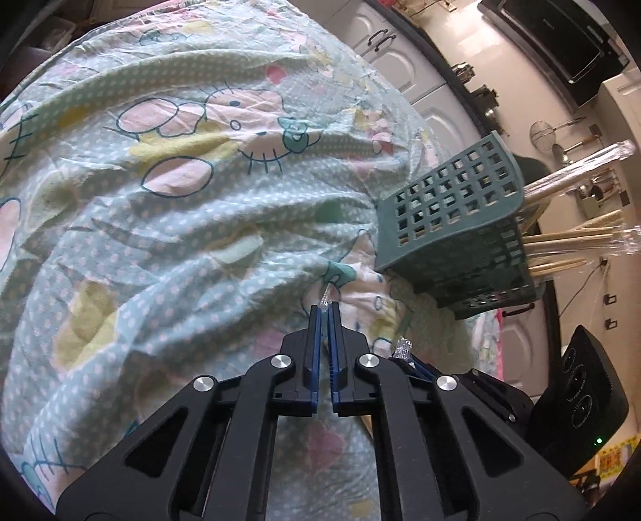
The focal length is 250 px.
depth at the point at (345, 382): 0.071 metres
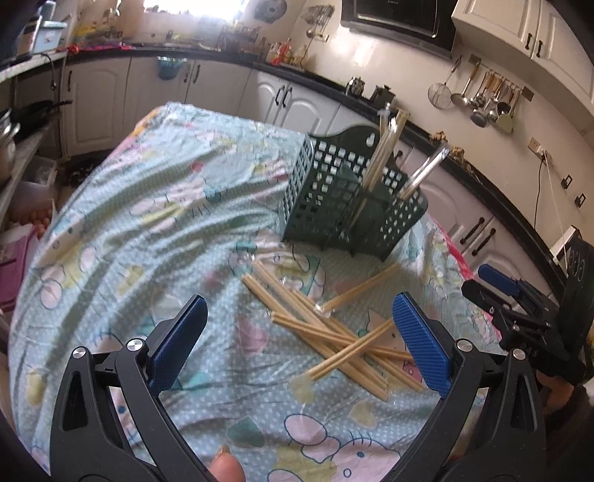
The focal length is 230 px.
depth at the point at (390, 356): 0.208 metres
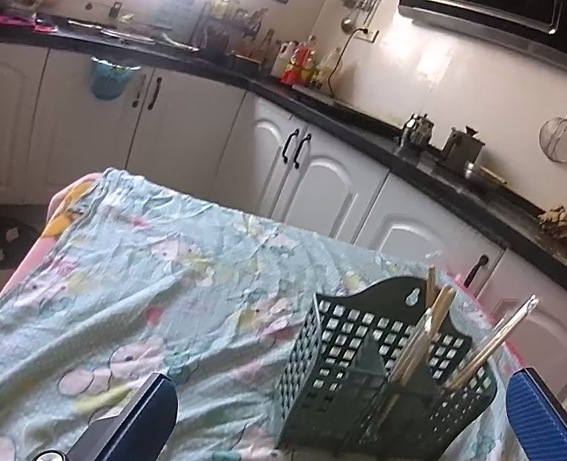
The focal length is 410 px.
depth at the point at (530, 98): 1.241 metres
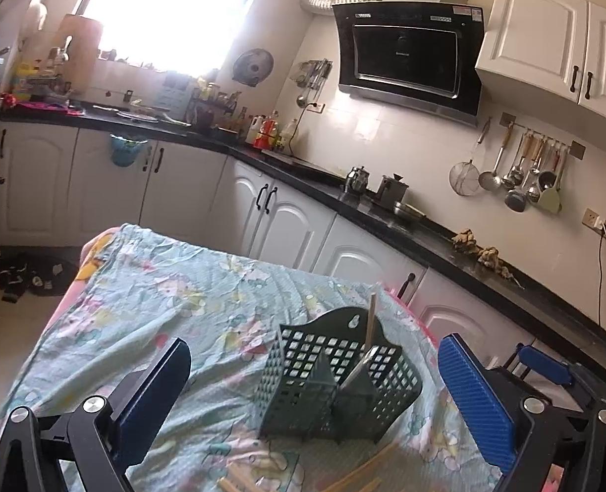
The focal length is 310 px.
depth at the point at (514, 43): 0.797 metres
